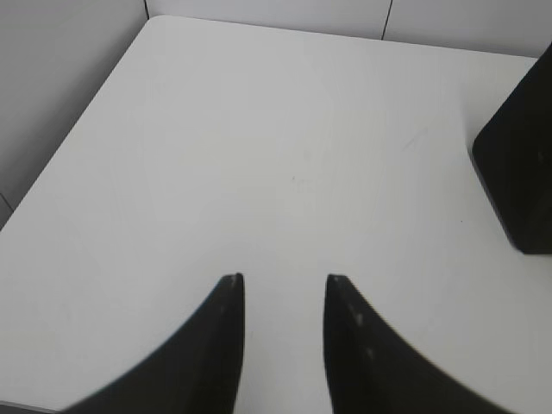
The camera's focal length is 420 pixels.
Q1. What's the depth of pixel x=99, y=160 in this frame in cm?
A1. 47

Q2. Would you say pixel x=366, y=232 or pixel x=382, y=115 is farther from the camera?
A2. pixel x=382, y=115

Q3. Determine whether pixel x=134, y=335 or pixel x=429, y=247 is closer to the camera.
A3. pixel x=134, y=335

